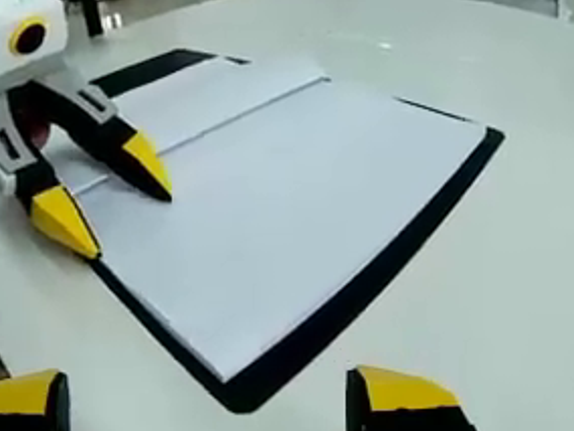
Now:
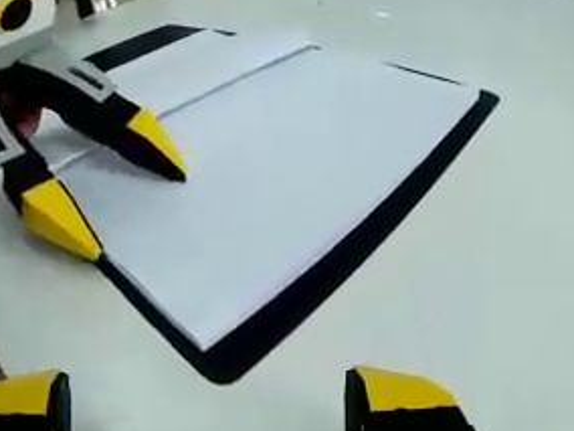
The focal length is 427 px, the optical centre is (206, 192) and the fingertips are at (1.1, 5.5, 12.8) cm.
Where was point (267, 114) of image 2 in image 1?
[279, 147]
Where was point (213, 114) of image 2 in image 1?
[225, 146]
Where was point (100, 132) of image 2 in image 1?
[100, 151]
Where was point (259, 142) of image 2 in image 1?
[272, 176]
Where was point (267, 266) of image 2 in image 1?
[284, 299]
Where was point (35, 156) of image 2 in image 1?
[45, 165]
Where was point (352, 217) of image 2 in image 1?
[365, 253]
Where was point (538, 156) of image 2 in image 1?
[541, 193]
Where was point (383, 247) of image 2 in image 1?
[394, 284]
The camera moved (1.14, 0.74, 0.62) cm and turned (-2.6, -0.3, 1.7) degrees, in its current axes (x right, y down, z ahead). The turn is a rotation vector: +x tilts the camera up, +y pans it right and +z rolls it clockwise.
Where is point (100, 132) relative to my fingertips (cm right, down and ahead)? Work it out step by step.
In image 1: (100, 151)
Lens distortion: too large to triangulate
Depth ≈ 26.0 cm
Right of the camera ≈ -6.6 cm
Down from the camera ≈ -3.7 cm
Offset = (right, down, depth) - fingertips = (-6.6, -3.7, 26.0) - (1.1, 5.5, 12.8) = (-7.7, -9.2, 13.2) cm
Is that point where the fingertips would close? no
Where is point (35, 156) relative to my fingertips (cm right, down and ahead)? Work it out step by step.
In image 1: (45, 165)
Lens distortion: too large to triangulate
Depth ≈ 21.2 cm
Right of the camera ≈ -9.0 cm
Down from the camera ≈ -1.9 cm
Offset = (right, down, depth) - fingertips = (-9.0, -1.9, 21.2) - (1.1, 5.5, 12.8) = (-10.1, -7.4, 8.4) cm
Is that point where the fingertips would close? no
